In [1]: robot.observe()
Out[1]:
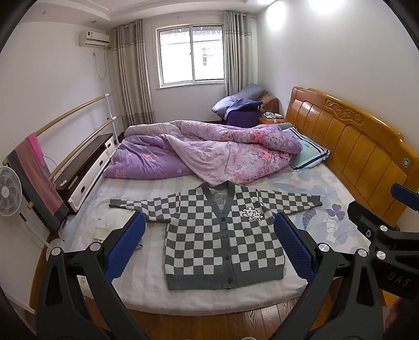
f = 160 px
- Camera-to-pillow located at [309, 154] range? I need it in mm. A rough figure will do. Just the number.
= 1191
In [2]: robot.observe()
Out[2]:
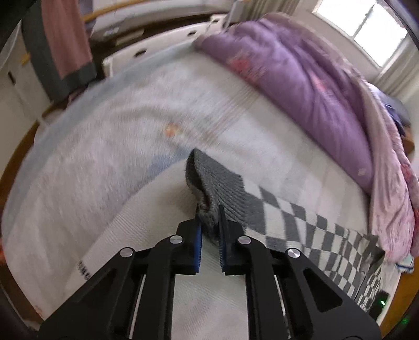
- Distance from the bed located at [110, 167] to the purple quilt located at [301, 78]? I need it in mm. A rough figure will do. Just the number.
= 504
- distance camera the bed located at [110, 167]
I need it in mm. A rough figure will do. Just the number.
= 234
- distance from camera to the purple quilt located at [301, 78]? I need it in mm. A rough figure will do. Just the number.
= 344
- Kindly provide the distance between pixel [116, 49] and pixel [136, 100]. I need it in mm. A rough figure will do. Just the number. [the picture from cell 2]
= 870
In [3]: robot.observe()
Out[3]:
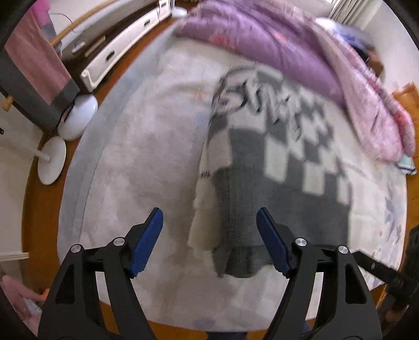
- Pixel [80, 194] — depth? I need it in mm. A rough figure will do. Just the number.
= 290
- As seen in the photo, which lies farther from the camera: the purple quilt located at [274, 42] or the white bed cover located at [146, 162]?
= purple quilt
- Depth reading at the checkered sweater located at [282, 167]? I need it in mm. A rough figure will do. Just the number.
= 187
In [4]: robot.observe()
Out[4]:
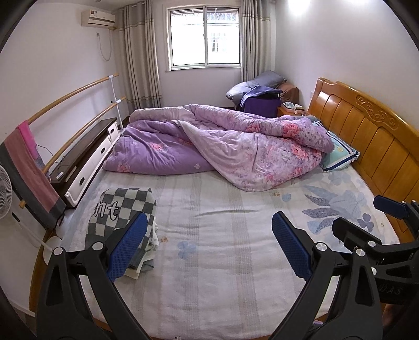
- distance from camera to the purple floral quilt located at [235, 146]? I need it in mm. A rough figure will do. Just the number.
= 964
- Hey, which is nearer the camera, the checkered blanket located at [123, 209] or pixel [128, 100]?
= checkered blanket located at [123, 209]
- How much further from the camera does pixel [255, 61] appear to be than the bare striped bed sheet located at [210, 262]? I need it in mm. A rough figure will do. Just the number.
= 1925
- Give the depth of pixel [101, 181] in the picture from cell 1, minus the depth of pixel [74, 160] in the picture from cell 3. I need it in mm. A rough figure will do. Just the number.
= 827
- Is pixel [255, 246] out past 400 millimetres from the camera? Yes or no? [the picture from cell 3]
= no
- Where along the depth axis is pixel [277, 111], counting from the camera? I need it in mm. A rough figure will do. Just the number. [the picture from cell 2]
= 359
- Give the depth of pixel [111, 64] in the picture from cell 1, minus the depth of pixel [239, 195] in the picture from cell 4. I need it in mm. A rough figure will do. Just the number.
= 1592
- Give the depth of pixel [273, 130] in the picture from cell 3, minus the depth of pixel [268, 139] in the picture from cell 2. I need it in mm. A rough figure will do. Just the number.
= -131
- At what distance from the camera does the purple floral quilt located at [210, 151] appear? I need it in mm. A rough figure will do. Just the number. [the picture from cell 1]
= 1200
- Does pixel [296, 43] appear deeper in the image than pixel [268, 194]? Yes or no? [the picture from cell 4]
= yes
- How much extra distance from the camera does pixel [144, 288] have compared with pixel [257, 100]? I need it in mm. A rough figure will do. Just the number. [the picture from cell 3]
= 69
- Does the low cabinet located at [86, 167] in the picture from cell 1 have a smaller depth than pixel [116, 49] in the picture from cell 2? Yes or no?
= no
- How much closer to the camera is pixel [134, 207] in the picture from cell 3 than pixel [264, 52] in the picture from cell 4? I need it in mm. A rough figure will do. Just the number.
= 2076
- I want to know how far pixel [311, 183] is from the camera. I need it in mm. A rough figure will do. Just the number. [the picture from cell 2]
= 303
